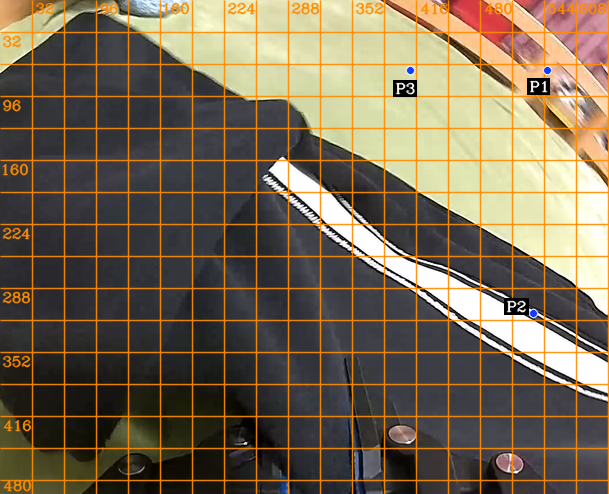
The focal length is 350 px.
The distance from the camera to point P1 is 75.0 centimeters.
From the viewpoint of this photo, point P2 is 21.0 centimeters away.
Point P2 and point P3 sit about 48.0 centimeters from each other.
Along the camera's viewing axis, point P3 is 53.5 centimeters out.
